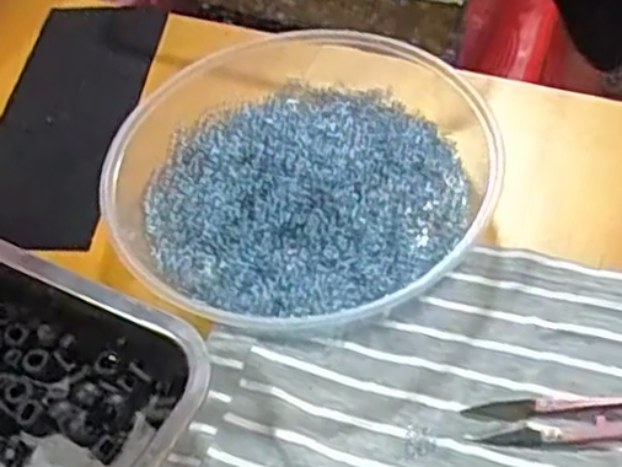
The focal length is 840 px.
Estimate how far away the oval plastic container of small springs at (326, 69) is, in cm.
51.5
